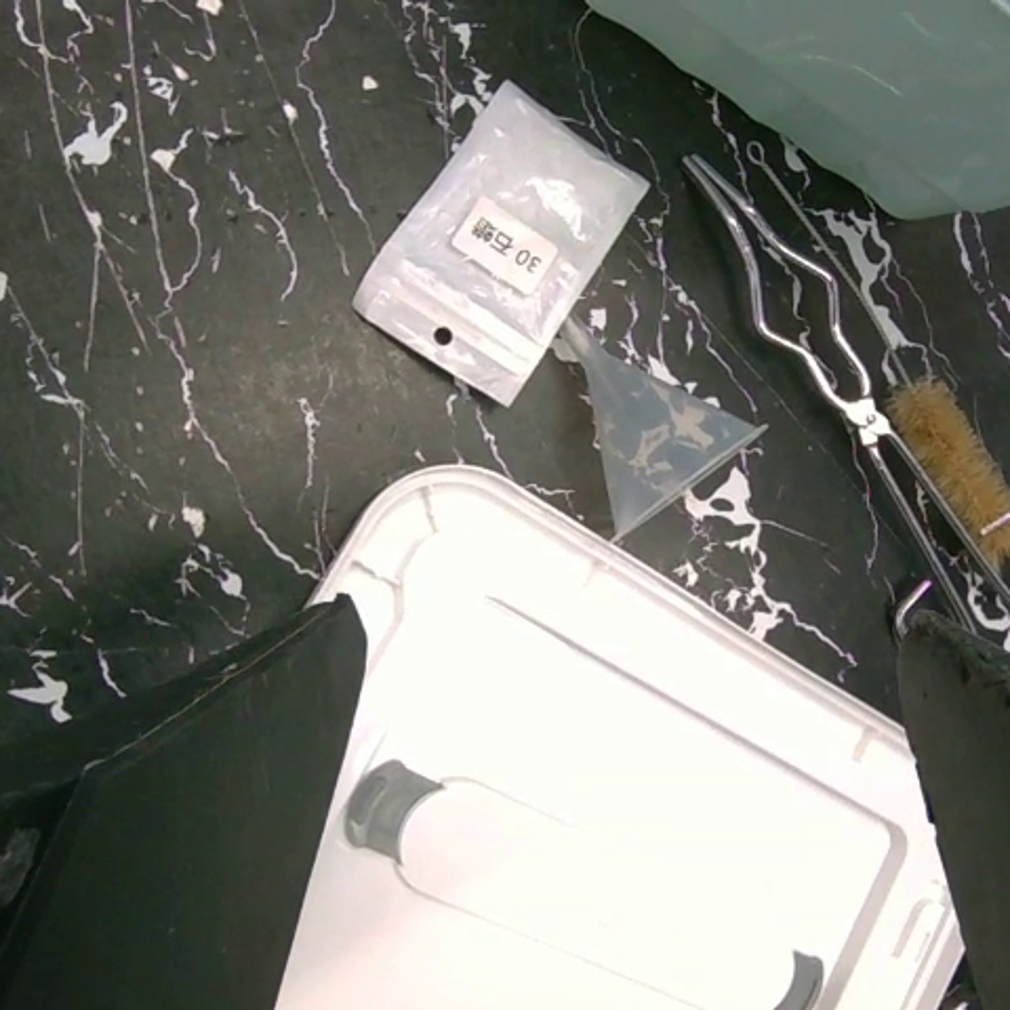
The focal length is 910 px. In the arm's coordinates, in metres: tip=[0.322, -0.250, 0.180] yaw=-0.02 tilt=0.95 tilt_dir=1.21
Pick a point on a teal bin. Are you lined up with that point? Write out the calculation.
Teal bin: pixel (973, 104)
Where the gripper would land, going straight down: (426, 570)
Gap right in the picture ≈ 0.141 m
Gap up in the picture ≈ 0.139 m
Picture right, in the arm's axes = (cos(yaw), sin(yaw)) = (cos(-0.02), sin(-0.02)) = (1.000, -0.020)
Picture up, in the arm's axes = (-sin(yaw), cos(yaw)) = (0.020, 1.000)
Move = gap right · picture right + gap up · picture up = 0.141 · (1.000, -0.020) + 0.139 · (0.020, 1.000) = (0.144, 0.136) m
Goal = tip + move = (0.322, -0.250) + (0.144, 0.136) = (0.466, -0.114) m
Length of the move = √(0.144² + 0.136²) = 0.198 m
Lined up (within 0.02 m)? 0.198 ≥ 0.02, so no
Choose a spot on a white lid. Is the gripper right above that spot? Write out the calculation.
White lid: pixel (632, 836)
Where the gripper would land, going straight down: (426, 570)
Gap right in the picture ≈ 0.073 m
Gap up in the picture ≈ -0.097 m
Picture right, in the arm's axes = (cos(yaw), sin(yaw)) = (cos(-0.02), sin(-0.02)) = (1.000, -0.020)
Picture up, in the arm's axes = (-sin(yaw), cos(yaw)) = (0.020, 1.000)
Move = gap right · picture right + gap up · picture up = 0.073 · (1.000, -0.020) + (-0.097) · (0.020, 1.000) = (0.071, -0.098) m
Goal = tip + move = (0.322, -0.250) + (0.071, -0.098) = (0.393, -0.348) m
Length of the move = √(0.071² + (-0.098)²) = 0.121 m
Lined up (within 0.02 m)? 0.121 ≥ 0.02, so no
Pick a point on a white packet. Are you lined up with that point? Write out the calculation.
White packet: pixel (478, 278)
Where the gripper would land, going straight down: (426, 570)
Gap right in the picture ≈ 0.014 m
Gap up in the picture ≈ 0.092 m
Picture right, in the arm's axes = (cos(yaw), sin(yaw)) = (cos(-0.02), sin(-0.02)) = (1.000, -0.020)
Picture up, in the arm's axes = (-sin(yaw), cos(yaw)) = (0.020, 1.000)
Move = gap right · picture right + gap up · picture up = 0.014 · (1.000, -0.020) + 0.092 · (0.020, 1.000) = (0.016, 0.092) m
Goal = tip + move = (0.322, -0.250) + (0.016, 0.092) = (0.338, -0.158) m
Length of the move = √(0.016² + 0.092²) = 0.093 m
Lined up (within 0.02 m)? 0.093 ≥ 0.02, so no
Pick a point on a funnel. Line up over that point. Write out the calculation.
Funnel: pixel (670, 436)
Where the gripper would land, going straight down: (426, 570)
Gap right in the picture ≈ 0.085 m
Gap up in the picture ≈ 0.045 m
Picture right, in the arm's axes = (cos(yaw), sin(yaw)) = (cos(-0.02), sin(-0.02)) = (1.000, -0.020)
Picture up, in the arm's axes = (-sin(yaw), cos(yaw)) = (0.020, 1.000)
Move = gap right · picture right + gap up · picture up = 0.085 · (1.000, -0.020) + 0.045 · (0.020, 1.000) = (0.086, 0.043) m
Goal = tip + move = (0.322, -0.250) + (0.086, 0.043) = (0.408, -0.207) m
Length of the move = √(0.086² + 0.043²) = 0.096 m
Lined up already (within 0.02 m)? 0.096 ≥ 0.02, so no
